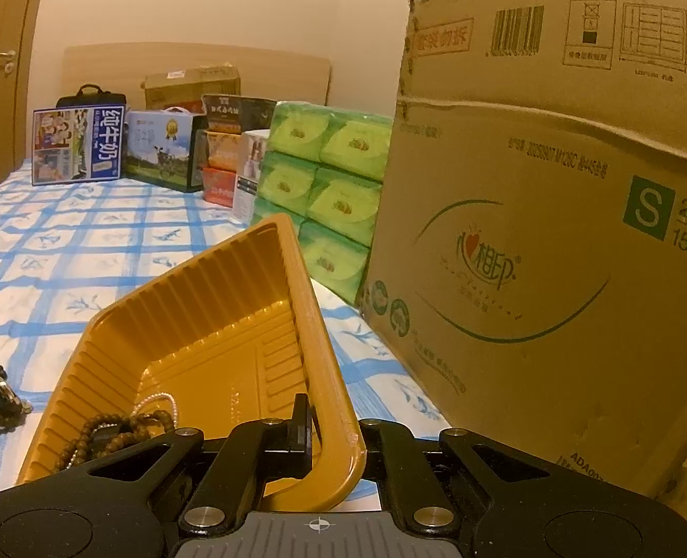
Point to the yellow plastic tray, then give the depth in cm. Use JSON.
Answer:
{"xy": [216, 326], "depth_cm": 32.4}

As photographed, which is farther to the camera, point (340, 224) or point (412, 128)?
point (340, 224)

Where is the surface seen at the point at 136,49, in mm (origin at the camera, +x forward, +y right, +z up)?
(1366, -908, 1065)

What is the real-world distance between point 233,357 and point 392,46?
1503 millimetres

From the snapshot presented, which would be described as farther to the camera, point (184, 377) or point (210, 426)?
point (184, 377)

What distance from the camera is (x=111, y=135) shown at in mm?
889

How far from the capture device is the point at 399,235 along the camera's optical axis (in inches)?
16.17

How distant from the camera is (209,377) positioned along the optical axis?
0.256 m

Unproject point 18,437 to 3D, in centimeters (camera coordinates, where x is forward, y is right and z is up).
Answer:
(20.3, -25.0, -11.7)

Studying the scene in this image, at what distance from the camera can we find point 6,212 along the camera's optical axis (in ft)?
2.010

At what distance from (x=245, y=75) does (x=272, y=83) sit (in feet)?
0.465

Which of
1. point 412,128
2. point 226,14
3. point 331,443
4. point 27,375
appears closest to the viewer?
point 331,443

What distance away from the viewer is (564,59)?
19.6cm

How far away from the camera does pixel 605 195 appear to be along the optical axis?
0.186m

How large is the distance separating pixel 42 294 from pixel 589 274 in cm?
55.6

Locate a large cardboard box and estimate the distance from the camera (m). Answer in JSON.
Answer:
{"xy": [553, 235], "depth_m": 0.227}

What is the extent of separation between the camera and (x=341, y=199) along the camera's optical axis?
514 mm

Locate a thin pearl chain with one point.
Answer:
(157, 401)

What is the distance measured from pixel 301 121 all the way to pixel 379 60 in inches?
45.15

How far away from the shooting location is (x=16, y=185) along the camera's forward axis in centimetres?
80.1
